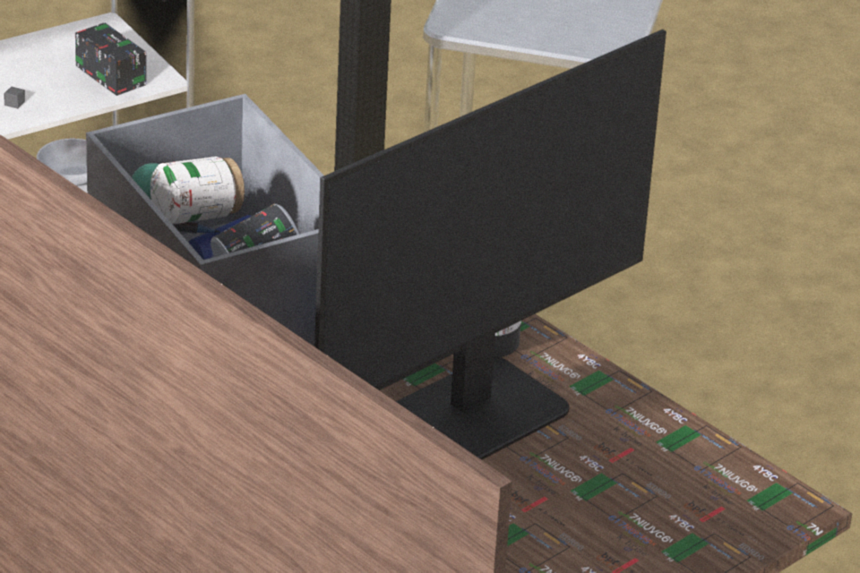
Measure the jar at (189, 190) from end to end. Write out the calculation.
Actual size ≈ 13.4 cm
Edges: (150, 196), (243, 183)
Apparent size = √((243 − 150)² + (196 − 183)²) = 94 px
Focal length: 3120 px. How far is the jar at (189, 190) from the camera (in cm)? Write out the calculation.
Depth = focal length × actual size ÷ apparent size = 3120 × 13.4 ÷ 94 = 444.8 cm
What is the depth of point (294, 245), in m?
4.355
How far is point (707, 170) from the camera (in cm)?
670.9
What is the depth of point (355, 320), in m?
4.107
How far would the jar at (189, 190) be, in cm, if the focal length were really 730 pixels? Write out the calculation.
Depth = focal length × actual size ÷ apparent size = 730 × 13.4 ÷ 94 = 104.1 cm
